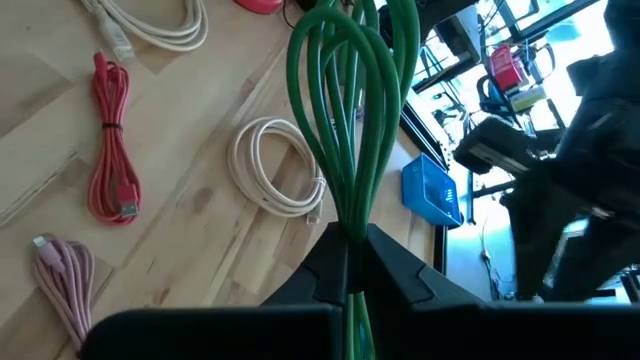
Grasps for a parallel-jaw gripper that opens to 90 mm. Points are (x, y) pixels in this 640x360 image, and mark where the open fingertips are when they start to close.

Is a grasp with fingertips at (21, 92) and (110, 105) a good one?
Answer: No

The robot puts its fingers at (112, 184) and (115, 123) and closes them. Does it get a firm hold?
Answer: No

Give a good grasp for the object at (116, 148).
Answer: [[86, 137], [133, 142]]

